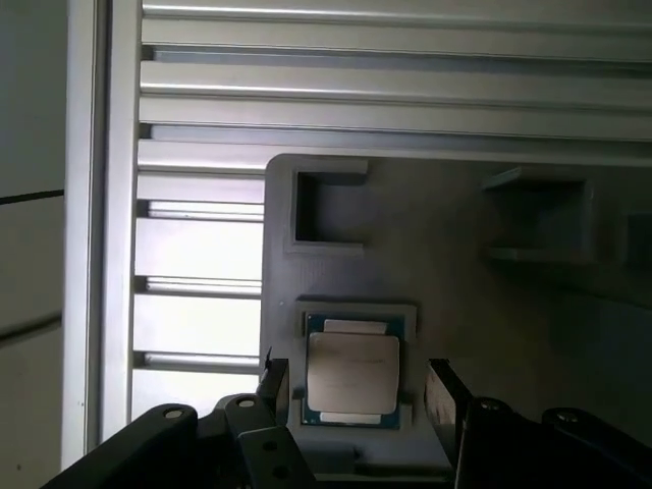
> How far does the camera sit from the chip near (354, 375)?
187 millimeters
> How far does the camera sit from the spot at (20, 184)?
1052 millimeters
> How far does the camera sit from the spot at (289, 161)?
199 millimeters
> How far does the camera sit from the spot at (77, 284)?
207 millimeters
> How far does the camera sit from the spot at (342, 352)?
187 millimeters
> How far does the camera sit from the spot at (297, 376)?
195 millimeters
